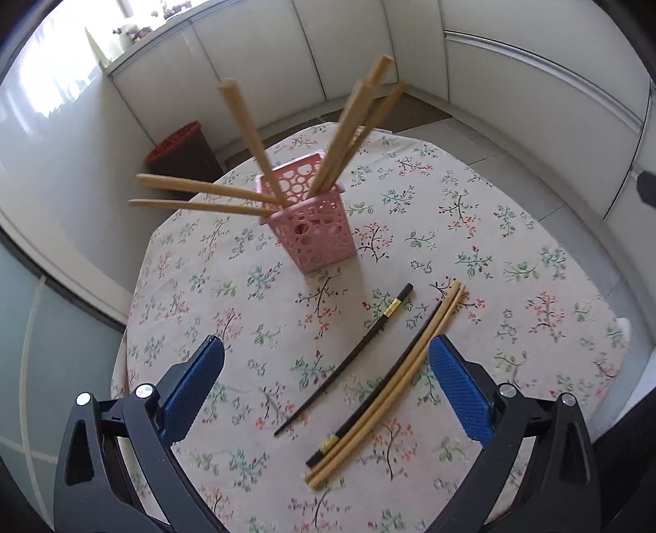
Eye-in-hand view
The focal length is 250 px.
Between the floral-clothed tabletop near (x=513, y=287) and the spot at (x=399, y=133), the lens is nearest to the floral-clothed tabletop near (x=513, y=287).
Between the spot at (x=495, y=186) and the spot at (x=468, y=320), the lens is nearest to the spot at (x=468, y=320).
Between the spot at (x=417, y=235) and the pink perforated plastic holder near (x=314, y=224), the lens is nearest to the pink perforated plastic holder near (x=314, y=224).
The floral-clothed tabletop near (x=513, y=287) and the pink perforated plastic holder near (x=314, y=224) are 22 cm apart.
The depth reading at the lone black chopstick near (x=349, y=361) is 22 cm.
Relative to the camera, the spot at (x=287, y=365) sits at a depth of 24 cm.
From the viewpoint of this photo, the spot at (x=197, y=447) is 20 cm away.
